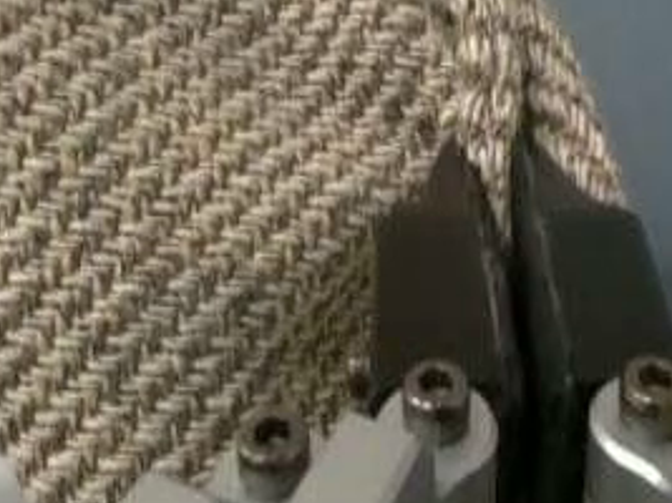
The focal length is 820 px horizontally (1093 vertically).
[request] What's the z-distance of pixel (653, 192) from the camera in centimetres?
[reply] 51.1 cm
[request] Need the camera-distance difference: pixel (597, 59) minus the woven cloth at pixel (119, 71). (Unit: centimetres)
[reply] 32.3 cm
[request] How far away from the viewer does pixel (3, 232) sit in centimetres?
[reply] 16.2 cm
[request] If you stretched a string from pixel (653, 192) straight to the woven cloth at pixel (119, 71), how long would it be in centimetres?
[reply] 42.4 cm
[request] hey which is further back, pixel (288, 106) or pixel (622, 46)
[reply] pixel (622, 46)
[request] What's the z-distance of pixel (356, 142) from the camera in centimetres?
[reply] 16.2 cm
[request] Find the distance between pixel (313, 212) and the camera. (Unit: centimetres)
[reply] 16.0 cm
